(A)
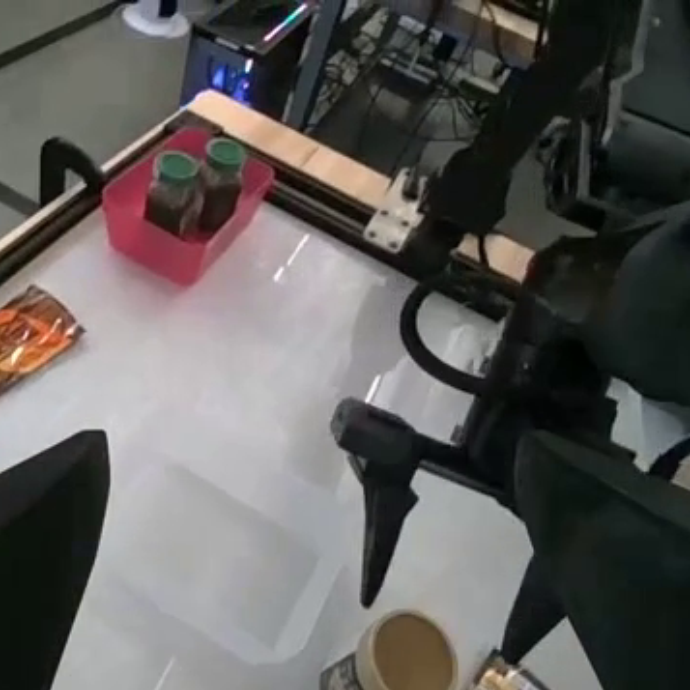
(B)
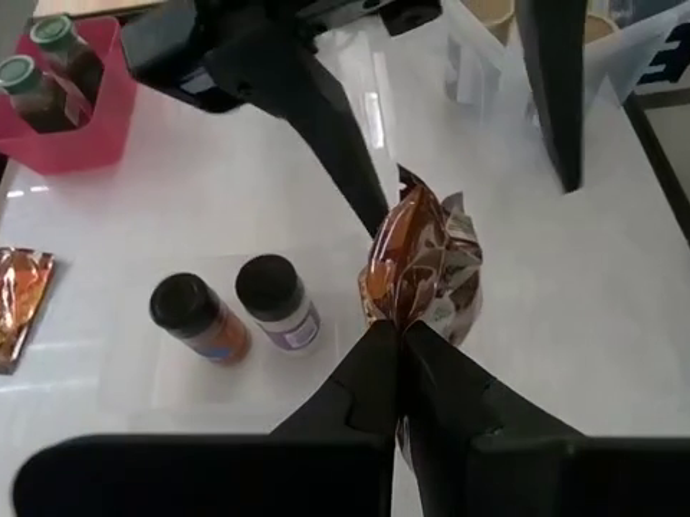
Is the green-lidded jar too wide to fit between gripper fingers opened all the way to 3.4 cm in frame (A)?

Yes

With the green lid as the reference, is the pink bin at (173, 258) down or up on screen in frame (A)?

down

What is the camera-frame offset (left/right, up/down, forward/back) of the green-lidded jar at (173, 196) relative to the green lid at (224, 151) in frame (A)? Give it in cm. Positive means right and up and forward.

(-5.2, -5.4, -2.6)

